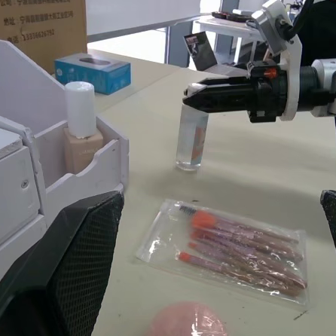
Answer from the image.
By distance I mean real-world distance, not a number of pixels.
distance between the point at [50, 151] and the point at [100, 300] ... 22.4 cm
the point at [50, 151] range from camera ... 28.0 cm
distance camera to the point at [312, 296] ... 22.9 cm
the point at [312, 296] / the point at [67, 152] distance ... 24.5 cm
